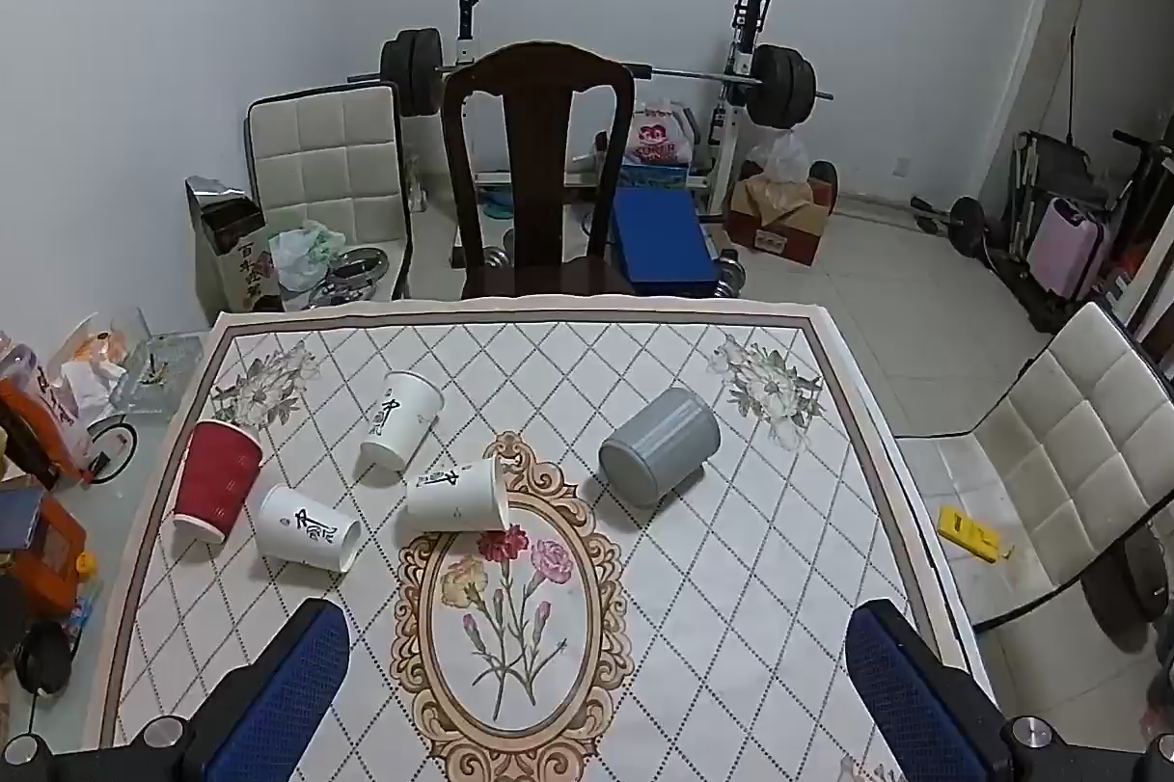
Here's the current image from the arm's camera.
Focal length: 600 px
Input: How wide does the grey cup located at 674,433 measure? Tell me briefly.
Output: About 7.8 cm across.
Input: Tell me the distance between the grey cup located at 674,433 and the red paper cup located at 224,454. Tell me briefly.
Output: Roughly 46.1 cm in a straight line.
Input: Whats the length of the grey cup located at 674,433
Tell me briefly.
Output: Maybe 12.4 cm.
